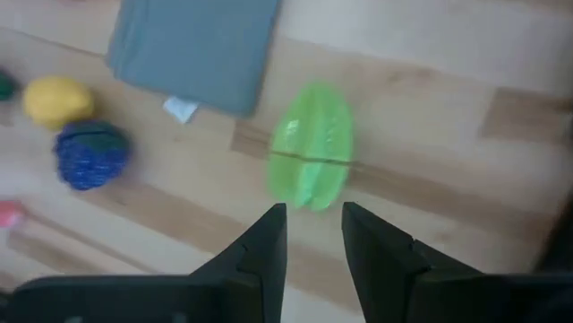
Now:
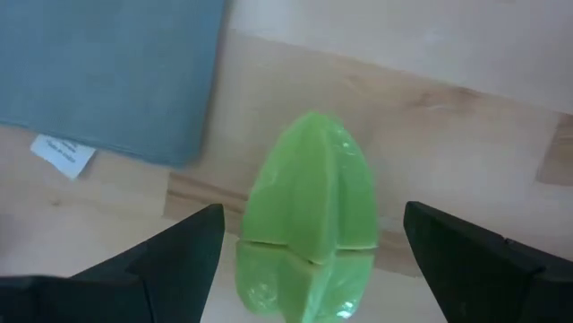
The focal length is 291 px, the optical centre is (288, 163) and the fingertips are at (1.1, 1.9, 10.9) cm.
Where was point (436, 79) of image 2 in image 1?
[406, 63]
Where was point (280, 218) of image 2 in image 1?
[291, 137]
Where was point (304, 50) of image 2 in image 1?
[322, 46]
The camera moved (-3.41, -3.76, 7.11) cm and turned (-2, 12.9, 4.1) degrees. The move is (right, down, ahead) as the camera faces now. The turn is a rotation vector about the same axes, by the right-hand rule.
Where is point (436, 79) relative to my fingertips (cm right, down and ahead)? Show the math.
In image 1: (406, 63)
Lens distortion: small
With the camera's turn undone = (406, 63) rotated by (2, -12.9, -4.1) degrees = (329, 52)
Shift in x = 329 − 436 = -107 px
Pixels from centre = 329 − 288 = 41 px
Depth = (focal length × move right − pixels from centre × move ahead) ÷ shift = (291 × (-3.41) − 41 × 7.11) ÷ (-107) = (-992.31 − 291.51) ÷ (-107) = -1283.82 ÷ (-107) = 12.0 cm
Right of the camera = (x − centre x) × depth ÷ focal length = (436 − 288) × 12.0 ÷ 291 = 6.1 cm
Down from the camera = (y − centre y) × depth ÷ focal length = (79 − 163) × 12.0 ÷ 291 = -3.5 cm
Offset = (right, down, depth) − fingertips = (6.1, -3.5, 12.0) − (1.1, 1.9, 10.9) = (5.0, -5.4, 1.1) cm
Would closing now pinch that exact spot? no
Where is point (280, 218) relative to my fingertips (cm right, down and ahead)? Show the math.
In image 1: (291, 137)
Lens distortion: small
With the camera's turn undone = (291, 137) rotated by (2, -12.9, -4.1) degrees = (222, 128)
Shift in y = 128 − 218 = -90 px
Pixels from centre = 128 − 163 = -35 px
Depth = (focal length × move down − pixels from centre × move ahead) ÷ shift = (291 × (-3.76) − (-35) × 7.11) ÷ (-90) = (-1094.16 − (-248.85)) ÷ (-90) = -845.31 ÷ (-90) = 9.4 cm
Right of the camera = (x − centre x) × depth ÷ focal length = (280 − 288) × 9.4 ÷ 291 = -0.3 cm
Down from the camera = (y − centre y) × depth ÷ focal length = (218 − 163) × 9.4 ÷ 291 = 1.8 cm
Offset = (right, down, depth) − fingertips = (-0.3, 1.8, 9.4) − (1.1, 1.9, 10.9) = (-1.4, -0.1, -1.5) cm
Would closing now pinch that exact spot? yes
